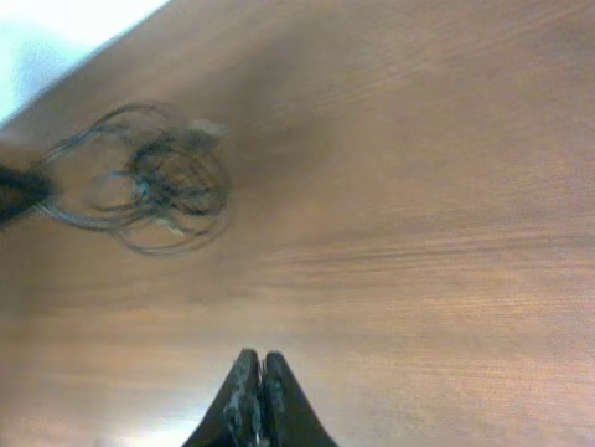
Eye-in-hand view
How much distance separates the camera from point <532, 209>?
Looks like 11.8 inches.
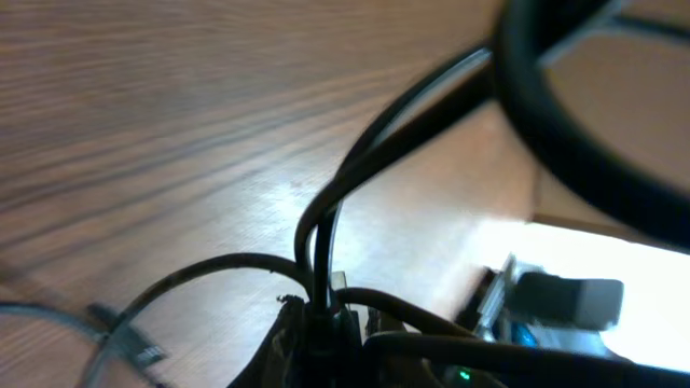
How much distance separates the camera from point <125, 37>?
Looks like 5.2 inches.
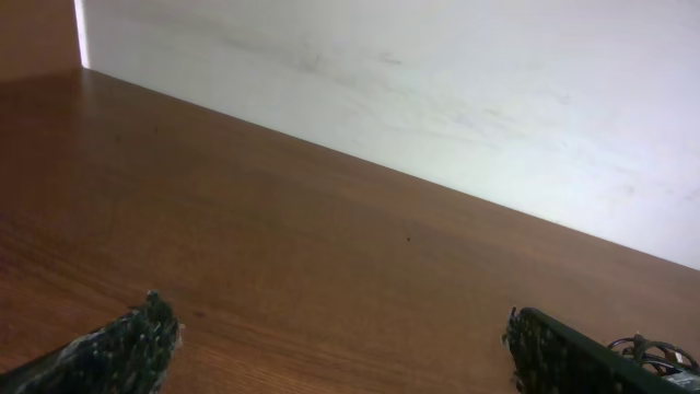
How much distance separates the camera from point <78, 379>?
Looks like 2.4 inches.
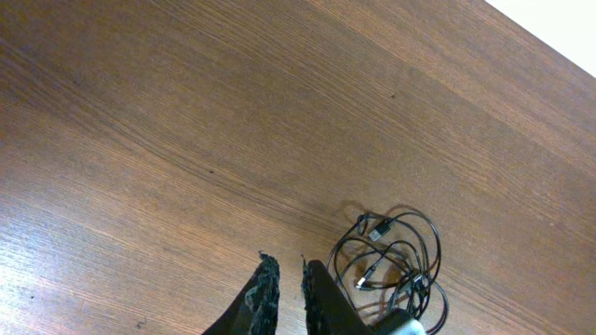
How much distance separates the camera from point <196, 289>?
Looks like 14.7 inches.
